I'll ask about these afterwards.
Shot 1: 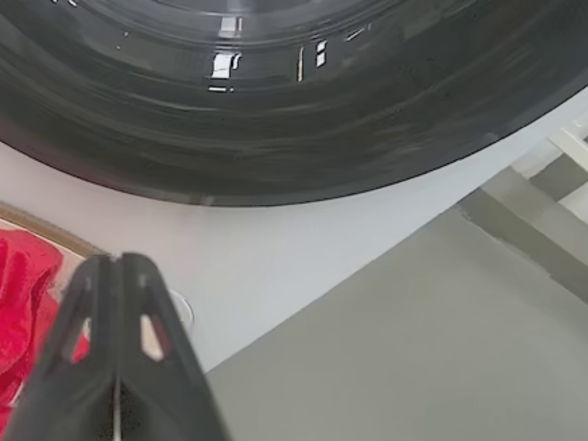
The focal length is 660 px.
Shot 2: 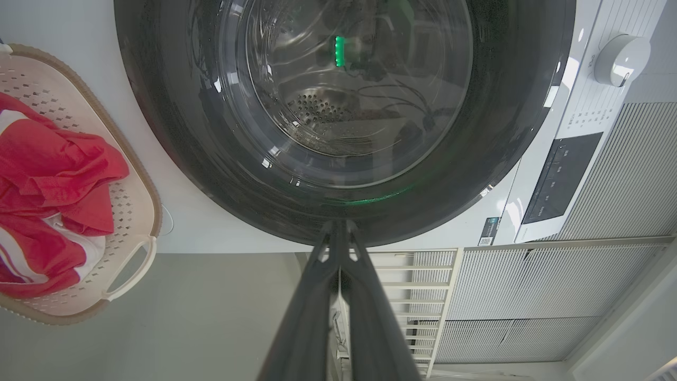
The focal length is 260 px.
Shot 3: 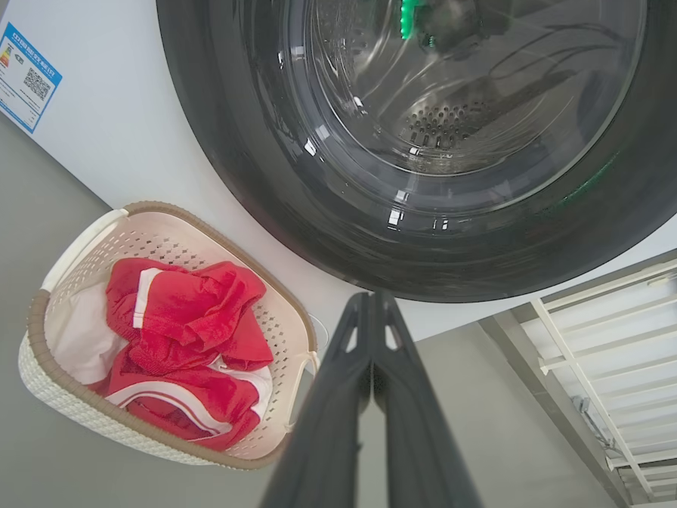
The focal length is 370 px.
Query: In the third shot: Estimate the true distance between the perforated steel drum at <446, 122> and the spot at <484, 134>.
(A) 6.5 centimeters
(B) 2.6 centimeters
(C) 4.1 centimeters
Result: (C) 4.1 centimeters
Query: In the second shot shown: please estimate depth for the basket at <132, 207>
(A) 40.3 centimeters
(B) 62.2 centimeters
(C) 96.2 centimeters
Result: (A) 40.3 centimeters
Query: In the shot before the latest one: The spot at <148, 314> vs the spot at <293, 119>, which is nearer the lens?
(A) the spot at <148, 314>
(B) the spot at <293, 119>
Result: (B) the spot at <293, 119>
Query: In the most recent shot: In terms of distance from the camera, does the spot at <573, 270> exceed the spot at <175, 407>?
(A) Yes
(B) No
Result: (B) No
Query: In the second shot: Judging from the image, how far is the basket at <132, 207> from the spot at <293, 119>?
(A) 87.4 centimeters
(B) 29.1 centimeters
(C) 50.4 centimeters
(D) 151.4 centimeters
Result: (B) 29.1 centimeters
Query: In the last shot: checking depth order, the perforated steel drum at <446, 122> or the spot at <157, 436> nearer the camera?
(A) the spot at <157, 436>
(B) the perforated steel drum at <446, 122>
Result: (A) the spot at <157, 436>
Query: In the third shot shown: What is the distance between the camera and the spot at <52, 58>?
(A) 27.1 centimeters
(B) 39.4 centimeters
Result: (B) 39.4 centimeters
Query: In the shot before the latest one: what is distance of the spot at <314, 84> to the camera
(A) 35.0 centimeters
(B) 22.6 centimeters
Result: (A) 35.0 centimeters
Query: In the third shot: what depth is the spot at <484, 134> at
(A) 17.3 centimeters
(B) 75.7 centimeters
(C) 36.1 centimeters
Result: (C) 36.1 centimeters
